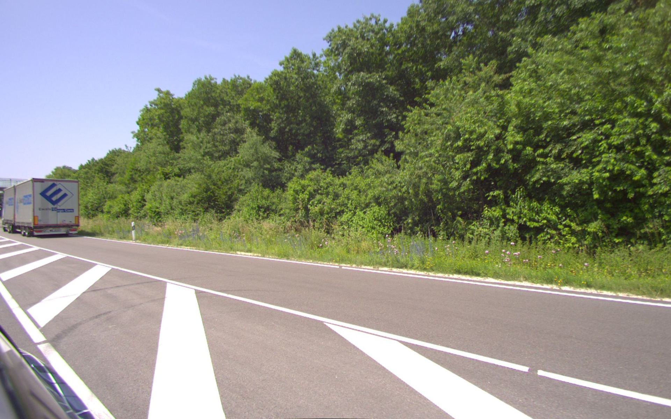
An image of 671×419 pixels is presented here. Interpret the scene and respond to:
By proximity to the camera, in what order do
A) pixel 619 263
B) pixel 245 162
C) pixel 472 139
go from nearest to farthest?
pixel 619 263, pixel 472 139, pixel 245 162

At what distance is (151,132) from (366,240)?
136 ft

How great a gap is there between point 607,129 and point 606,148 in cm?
53

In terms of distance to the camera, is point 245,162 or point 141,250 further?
point 245,162

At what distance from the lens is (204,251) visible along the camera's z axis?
1509 centimetres

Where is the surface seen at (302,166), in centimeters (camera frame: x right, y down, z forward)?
(-248, -370, 3128)

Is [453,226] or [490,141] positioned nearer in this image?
[490,141]

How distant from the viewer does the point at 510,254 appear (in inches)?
366

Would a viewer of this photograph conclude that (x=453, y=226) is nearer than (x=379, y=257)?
No

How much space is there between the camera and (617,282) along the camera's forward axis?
22.8 ft

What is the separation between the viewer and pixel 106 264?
10.6 metres

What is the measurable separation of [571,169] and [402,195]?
6302 mm

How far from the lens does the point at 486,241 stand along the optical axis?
11411mm

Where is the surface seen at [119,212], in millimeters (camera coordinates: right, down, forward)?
(-21371, 397, 35398)

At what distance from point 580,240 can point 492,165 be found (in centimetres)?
332

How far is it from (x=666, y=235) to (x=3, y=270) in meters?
18.0

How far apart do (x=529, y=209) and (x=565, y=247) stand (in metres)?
1.49

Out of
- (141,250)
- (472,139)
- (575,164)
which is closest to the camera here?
(575,164)

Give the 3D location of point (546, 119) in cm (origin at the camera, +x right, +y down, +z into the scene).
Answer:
(725, -288, 1167)

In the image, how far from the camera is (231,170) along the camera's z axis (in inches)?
1159

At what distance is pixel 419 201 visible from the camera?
43.3 ft

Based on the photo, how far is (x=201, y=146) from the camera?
3292 centimetres

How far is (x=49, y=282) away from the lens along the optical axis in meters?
7.84
